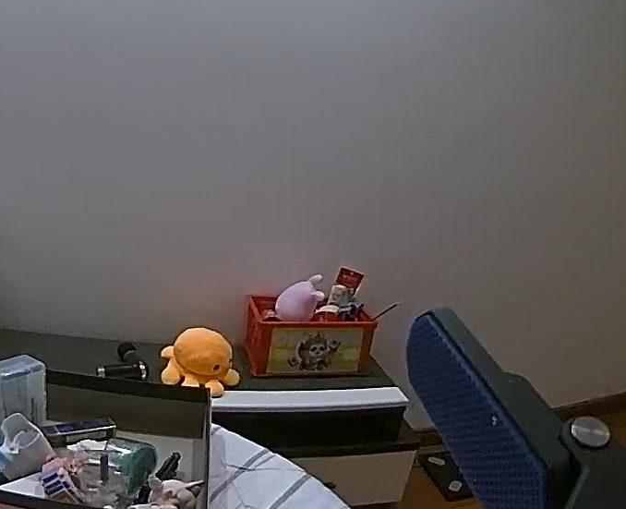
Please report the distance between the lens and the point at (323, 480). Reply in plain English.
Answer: The point at (323, 480) sits 1.41 m from the camera.
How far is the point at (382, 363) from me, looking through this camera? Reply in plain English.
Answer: The camera depth at the point at (382, 363) is 1.84 m.
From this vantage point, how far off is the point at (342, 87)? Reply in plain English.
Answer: Looking through the camera, the point at (342, 87) is about 1.60 m away.
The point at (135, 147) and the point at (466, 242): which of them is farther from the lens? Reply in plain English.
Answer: Seen from the camera, of the point at (135, 147) and the point at (466, 242) the further one is the point at (466, 242).
